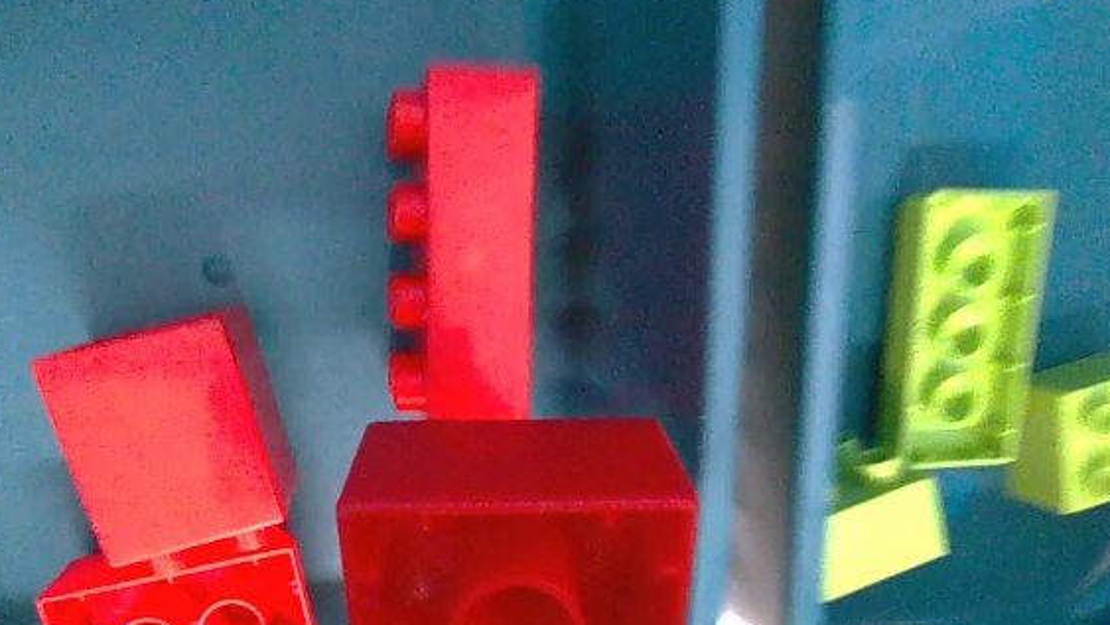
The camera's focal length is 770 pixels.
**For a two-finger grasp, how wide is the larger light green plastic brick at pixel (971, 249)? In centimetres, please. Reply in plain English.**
Width-wise, the larger light green plastic brick at pixel (971, 249) comes in at 3.5 cm.

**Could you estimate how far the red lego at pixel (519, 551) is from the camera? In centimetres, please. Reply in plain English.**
The estimated depth of the red lego at pixel (519, 551) from the camera is 7.1 cm.

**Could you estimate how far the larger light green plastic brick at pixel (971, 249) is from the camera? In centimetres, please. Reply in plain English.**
From the lens, the larger light green plastic brick at pixel (971, 249) is about 17.5 cm away.

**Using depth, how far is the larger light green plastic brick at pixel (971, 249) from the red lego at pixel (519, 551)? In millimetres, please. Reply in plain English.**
The larger light green plastic brick at pixel (971, 249) and the red lego at pixel (519, 551) sit about 157 mm from each other.

